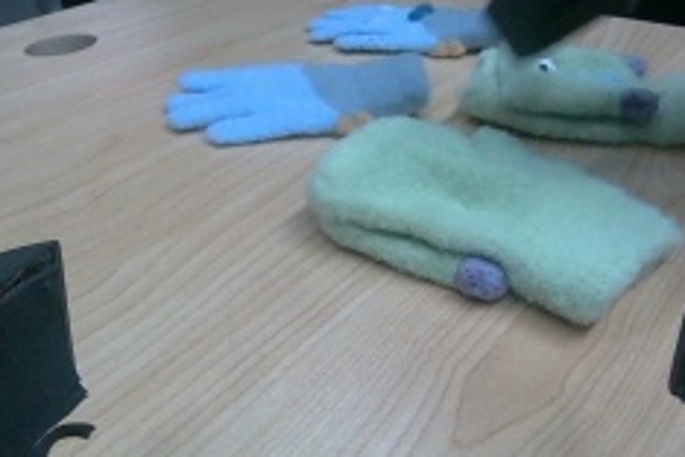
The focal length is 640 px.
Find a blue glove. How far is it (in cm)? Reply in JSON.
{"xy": [276, 101], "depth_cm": 31.4}
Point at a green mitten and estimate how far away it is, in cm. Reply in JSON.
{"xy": [484, 215], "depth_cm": 20.4}
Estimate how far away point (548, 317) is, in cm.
19.2
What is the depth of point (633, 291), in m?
0.199
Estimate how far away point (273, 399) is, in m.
0.170
